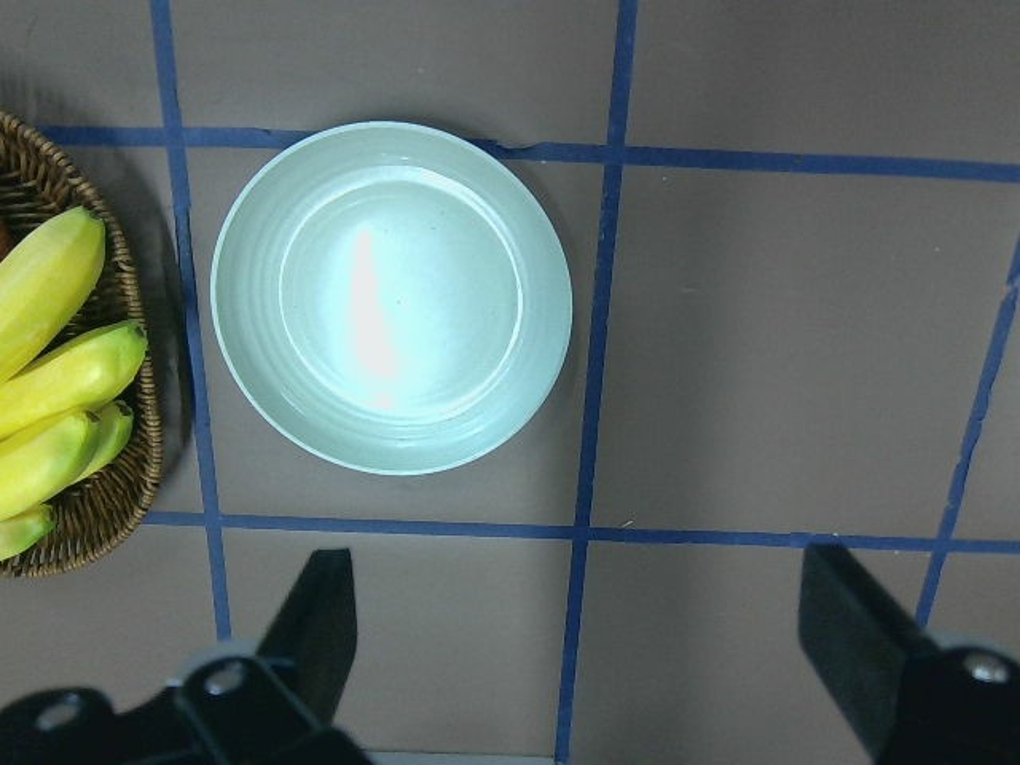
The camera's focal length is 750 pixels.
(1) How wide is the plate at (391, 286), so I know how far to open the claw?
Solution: around 19.5 cm
